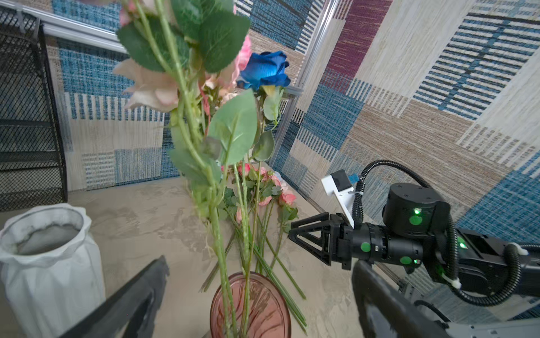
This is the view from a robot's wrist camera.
Would a line sliding down from the top of the photo reach the deep blue rose at (263,72) before the vase at (269,322)?
A. no B. yes
B
Zoomed in at the top of this image and scrolling down, which of the vase at (269,322) or the deep blue rose at (263,72) comes into view first?
A. the vase B. the deep blue rose
B
